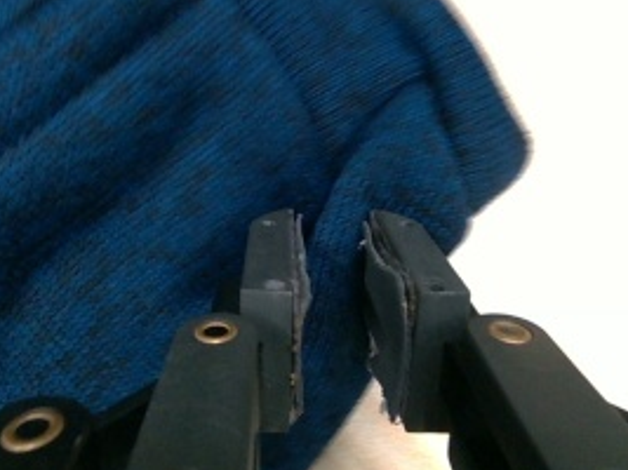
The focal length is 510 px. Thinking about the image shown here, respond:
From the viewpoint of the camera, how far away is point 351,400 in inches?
3.99

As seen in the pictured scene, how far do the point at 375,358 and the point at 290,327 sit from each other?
0.021 m

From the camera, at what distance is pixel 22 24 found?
0.093 meters

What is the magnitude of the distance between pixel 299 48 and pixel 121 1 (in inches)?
1.47

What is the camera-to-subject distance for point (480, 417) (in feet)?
0.216

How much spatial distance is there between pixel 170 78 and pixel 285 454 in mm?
76

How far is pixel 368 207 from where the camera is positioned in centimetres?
10.0

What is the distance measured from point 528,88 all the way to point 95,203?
0.117 meters

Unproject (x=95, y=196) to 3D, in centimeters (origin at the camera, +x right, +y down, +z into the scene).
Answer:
(-4.1, -0.7, 9.4)

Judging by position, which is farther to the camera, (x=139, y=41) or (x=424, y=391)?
(x=139, y=41)

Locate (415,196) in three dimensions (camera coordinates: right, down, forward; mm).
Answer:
(20, -8, 102)

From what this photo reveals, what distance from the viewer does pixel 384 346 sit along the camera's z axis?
8.4cm

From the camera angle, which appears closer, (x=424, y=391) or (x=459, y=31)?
(x=424, y=391)

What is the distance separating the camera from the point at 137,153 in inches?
3.77

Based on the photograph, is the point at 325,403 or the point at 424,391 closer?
the point at 424,391

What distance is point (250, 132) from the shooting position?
103 millimetres

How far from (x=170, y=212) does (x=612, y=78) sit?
0.420 ft

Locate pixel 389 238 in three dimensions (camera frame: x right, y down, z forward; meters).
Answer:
(0.013, 0.001, 0.090)

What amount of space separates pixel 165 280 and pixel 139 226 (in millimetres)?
11

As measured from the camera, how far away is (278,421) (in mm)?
78

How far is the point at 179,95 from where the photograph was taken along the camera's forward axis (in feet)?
0.319
